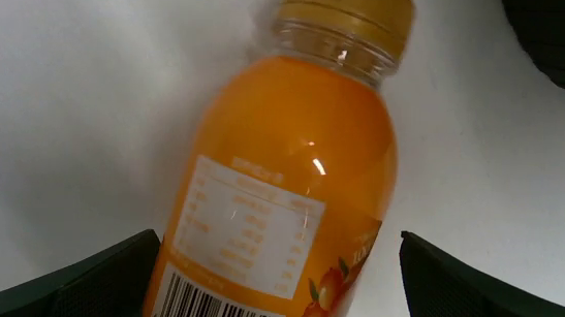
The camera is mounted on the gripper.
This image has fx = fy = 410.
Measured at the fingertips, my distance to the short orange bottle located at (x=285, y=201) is 5.2 centimetres.
